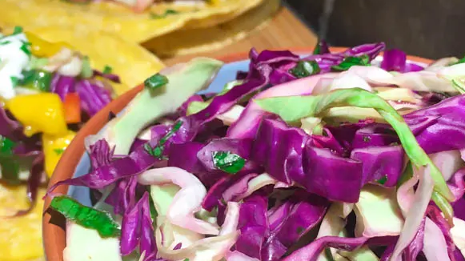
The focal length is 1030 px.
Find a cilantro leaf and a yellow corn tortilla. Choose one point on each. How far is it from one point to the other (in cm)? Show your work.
Cilantro leaf: at (86, 216), depth ~ 29.2 cm
Yellow corn tortilla: at (118, 17), depth ~ 45.0 cm
Offset in the image plane ~ 8.1 cm
Depth offset = 45.0 - 29.2 = 15.8 cm
Straight-line distance = sqrt(offset in the image plane**2 + depth offset**2) = sqrt(8.1**2 + 15.8**2) = 17.8 cm
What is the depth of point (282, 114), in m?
0.288
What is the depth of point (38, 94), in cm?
36.6
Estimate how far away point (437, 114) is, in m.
0.284
